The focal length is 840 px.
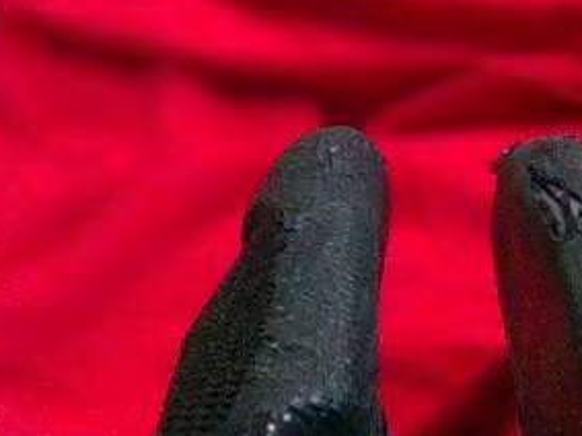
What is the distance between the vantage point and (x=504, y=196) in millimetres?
83

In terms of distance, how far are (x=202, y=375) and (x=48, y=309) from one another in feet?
0.576

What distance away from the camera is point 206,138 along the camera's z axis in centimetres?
28.6

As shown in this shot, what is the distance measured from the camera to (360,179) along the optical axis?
3.24 inches

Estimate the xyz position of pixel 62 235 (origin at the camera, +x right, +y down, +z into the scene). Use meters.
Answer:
(-0.068, 0.005, 0.259)

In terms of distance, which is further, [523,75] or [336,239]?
[523,75]

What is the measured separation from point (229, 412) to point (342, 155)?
33mm

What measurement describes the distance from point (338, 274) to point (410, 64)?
24.2 centimetres

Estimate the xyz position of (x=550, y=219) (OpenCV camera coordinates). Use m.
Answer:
(0.023, 0.000, 0.072)

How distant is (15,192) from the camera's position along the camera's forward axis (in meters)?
0.268

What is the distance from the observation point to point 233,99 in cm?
30.2

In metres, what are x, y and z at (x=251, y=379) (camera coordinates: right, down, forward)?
(-0.003, 0.012, 0.063)

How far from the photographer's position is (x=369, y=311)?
2.71 inches

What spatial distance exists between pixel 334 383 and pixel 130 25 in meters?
0.272

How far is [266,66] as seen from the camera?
0.299 m

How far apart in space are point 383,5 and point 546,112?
0.242 ft

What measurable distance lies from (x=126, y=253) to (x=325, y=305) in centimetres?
19.2

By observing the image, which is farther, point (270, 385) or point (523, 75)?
point (523, 75)

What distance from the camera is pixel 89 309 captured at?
23.6cm

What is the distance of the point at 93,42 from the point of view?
31.1 cm
